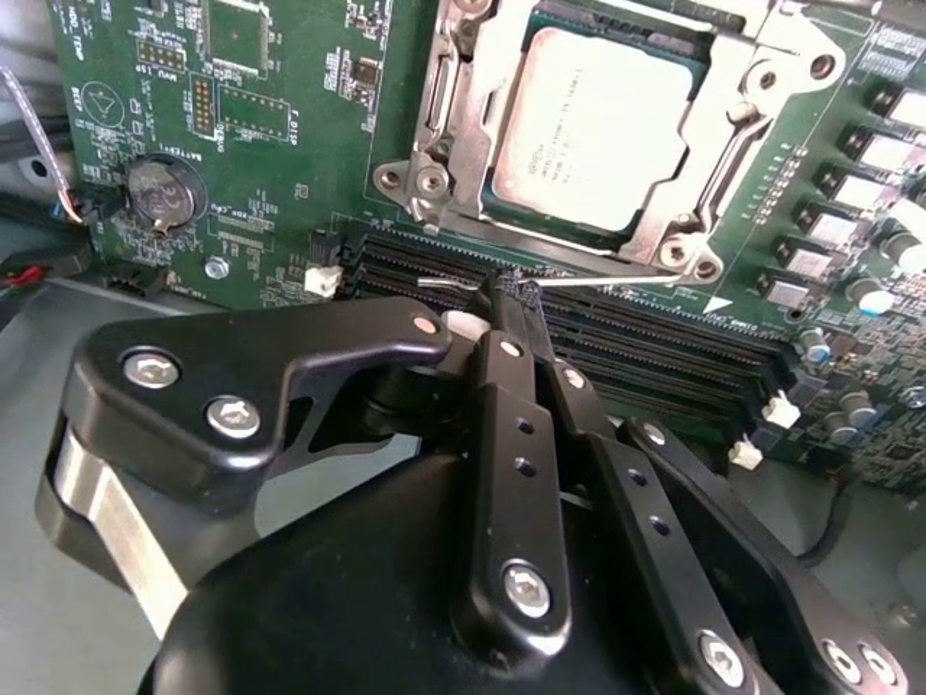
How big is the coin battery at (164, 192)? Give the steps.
True size ≈ 2.2 cm
Edges: (149, 155), (179, 227)
Size in the image = √((179 − 149)² + (227 − 155)²) = 78 px
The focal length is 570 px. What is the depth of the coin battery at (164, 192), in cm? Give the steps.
Depth = focal length × true size / size in the image = 570 × 2.2 / 78 = 16.1 cm
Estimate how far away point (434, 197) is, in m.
0.156
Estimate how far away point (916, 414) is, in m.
0.185
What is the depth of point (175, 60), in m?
0.151
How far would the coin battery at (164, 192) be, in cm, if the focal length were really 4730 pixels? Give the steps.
Depth = focal length × true size / size in the image = 4730 × 2.2 / 78 = 133.4 cm
